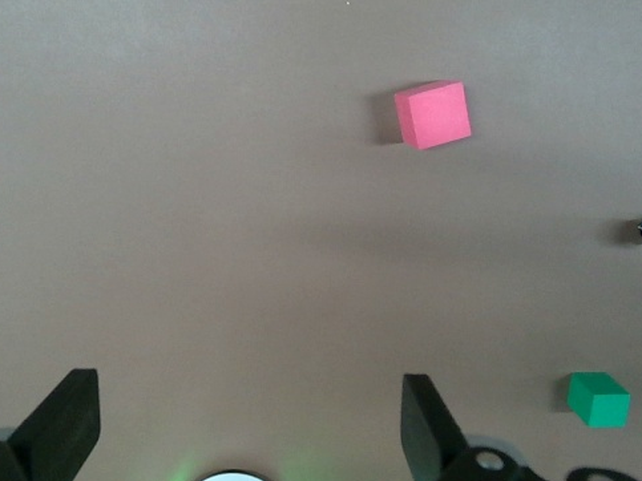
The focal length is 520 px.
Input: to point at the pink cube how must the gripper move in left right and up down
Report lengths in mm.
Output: right 166 and up 132
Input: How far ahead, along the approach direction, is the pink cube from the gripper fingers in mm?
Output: 393
